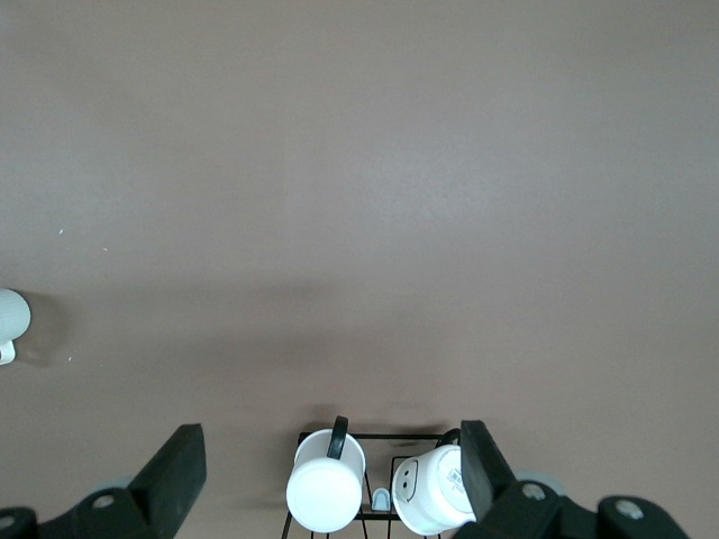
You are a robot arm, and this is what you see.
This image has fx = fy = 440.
Input: From the jaws, how far left or right is the cup @ (328, 472)? (in millimetres) Reply in plain English.
Output: Lining my fingers up with the cup @ (328, 472) takes a sideways move of 25 mm left.
Input: Along the approach axis only, how far from the fingertips to the mug @ (430, 499)? (in millimetres) Reply in plain English.
Output: In the pointing direction, the distance still to close between the jaws and the mug @ (430, 499) is 296 mm.
Input: how much further does the gripper need to advance to be level with the cup @ (328, 472)
(in millimetres) Reply in plain English.
Output: The forward offset of the cup @ (328, 472) from the gripper's fingertips along the gripper's pointing direction is 306 mm.
Input: Left or right of the claw is the mug @ (430, 499)? Reply in plain English.
Output: The mug @ (430, 499) is positioned to the gripper's right.
Input: How far do you have to raise or lower the gripper, in its own frame, to point straight at the cup @ (328, 472)? (in millimetres) Reply in plain English.
Output: In the eye-in-hand camera, the up/down gap between the gripper's aim and the cup @ (328, 472) is 205 mm down.
